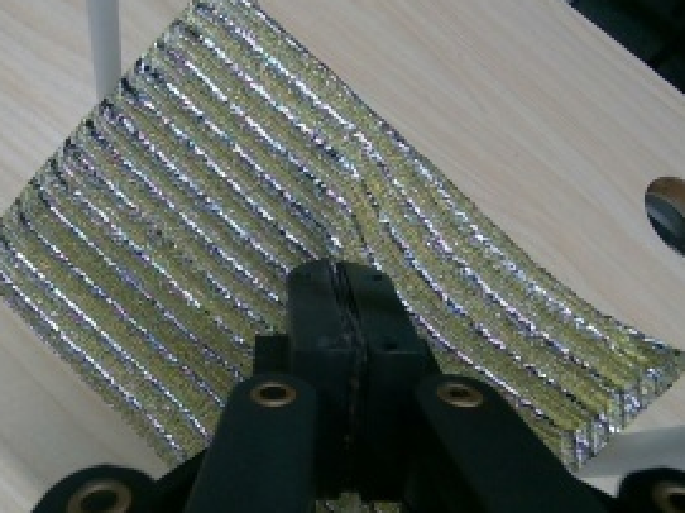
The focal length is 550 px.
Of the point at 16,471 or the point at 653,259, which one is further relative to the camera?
the point at 653,259

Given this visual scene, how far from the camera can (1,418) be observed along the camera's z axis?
16.4cm

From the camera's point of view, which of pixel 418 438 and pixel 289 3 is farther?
pixel 289 3

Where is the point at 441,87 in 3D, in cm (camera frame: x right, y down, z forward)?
(4.9, -8.6, 29.0)

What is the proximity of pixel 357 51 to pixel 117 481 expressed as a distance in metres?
0.260

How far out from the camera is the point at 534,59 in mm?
321

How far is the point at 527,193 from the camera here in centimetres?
27.8

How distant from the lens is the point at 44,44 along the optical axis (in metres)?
0.227

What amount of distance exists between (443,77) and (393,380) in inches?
9.62

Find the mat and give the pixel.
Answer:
[256,208]

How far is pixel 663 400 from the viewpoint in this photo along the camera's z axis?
252 mm

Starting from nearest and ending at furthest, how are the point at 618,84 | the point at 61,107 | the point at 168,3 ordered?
the point at 61,107 < the point at 168,3 < the point at 618,84

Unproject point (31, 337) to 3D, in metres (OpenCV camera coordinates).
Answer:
(-0.107, 0.028, 0.178)

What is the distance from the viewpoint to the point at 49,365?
0.176 metres

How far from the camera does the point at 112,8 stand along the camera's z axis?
13.7 centimetres

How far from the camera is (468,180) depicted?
0.269 metres

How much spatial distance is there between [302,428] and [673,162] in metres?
0.324

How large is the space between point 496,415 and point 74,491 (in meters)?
0.050
